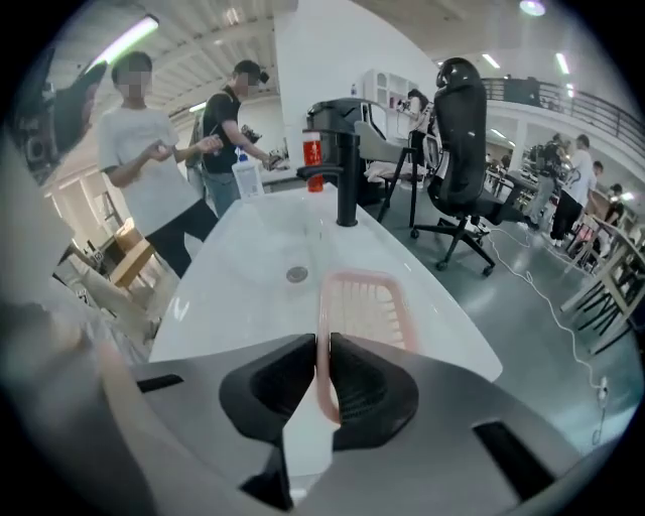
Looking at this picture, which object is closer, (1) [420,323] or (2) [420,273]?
(1) [420,323]

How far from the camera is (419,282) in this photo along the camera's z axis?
19.2 cm

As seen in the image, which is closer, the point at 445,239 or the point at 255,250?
the point at 255,250

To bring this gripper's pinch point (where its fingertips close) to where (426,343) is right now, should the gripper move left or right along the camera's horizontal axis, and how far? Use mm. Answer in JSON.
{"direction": "right", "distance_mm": 119}

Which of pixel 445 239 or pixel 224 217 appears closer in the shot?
pixel 224 217

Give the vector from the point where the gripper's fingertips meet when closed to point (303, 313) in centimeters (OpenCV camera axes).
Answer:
(-1.6, 1.9, 7.8)

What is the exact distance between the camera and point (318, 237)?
0.304 metres

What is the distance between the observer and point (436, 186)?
2.463ft

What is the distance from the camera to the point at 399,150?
80.5cm

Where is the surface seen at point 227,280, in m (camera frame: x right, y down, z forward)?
(-0.161, 0.039, 0.232)

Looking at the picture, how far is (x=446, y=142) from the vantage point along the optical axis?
1.915 ft

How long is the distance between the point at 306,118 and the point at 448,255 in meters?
1.899

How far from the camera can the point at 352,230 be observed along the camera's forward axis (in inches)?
12.02

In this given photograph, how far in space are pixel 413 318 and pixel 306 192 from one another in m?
0.514

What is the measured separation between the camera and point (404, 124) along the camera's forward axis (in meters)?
2.055

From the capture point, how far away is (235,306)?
0.194 m

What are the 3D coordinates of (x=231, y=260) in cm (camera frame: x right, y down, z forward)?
(-17.7, 0.6, 27.0)

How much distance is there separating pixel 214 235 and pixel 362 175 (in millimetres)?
1454

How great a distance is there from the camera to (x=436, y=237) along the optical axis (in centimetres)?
109.3

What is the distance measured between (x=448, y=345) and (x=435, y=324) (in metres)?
0.029

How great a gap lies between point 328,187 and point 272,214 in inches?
10.16

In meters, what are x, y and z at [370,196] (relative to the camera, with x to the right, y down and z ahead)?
(0.528, -0.676, 1.566)

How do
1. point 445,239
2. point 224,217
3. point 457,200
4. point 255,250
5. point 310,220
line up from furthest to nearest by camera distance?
point 445,239
point 457,200
point 224,217
point 310,220
point 255,250

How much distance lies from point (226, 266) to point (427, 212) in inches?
74.64

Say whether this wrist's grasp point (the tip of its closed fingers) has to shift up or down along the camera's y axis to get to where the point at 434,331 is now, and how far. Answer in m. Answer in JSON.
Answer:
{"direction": "down", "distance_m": 0.030}

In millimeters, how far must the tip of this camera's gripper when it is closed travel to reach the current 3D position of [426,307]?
149

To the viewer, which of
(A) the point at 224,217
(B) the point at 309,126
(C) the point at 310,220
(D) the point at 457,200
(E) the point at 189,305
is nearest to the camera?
(E) the point at 189,305
